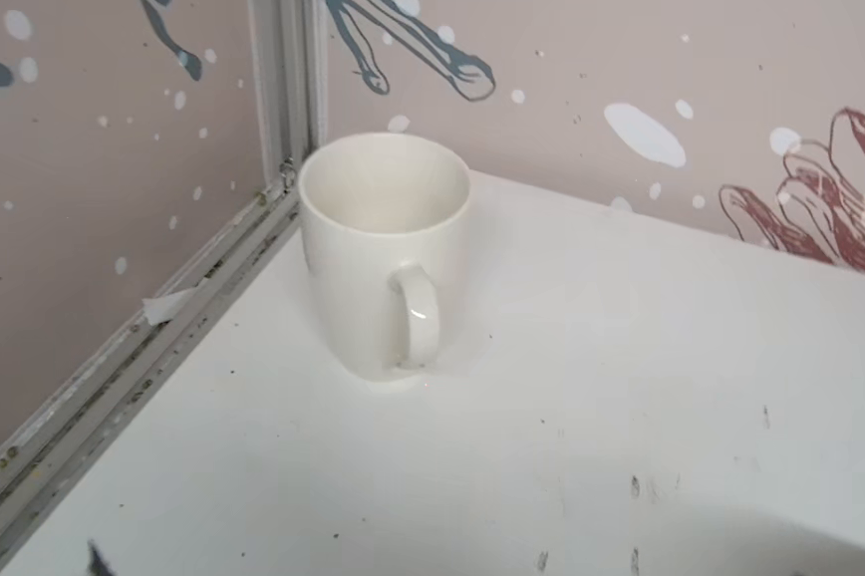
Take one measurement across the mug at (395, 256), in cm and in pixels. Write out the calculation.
Real size ~ 7.2 cm
Edge pixels: (306, 260), (465, 253)
Apparent size = sqrt((465 - 306)**2 + (260 - 253)**2) = 159 px
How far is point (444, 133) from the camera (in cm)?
53.1
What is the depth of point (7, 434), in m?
0.365
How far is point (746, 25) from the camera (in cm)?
42.9
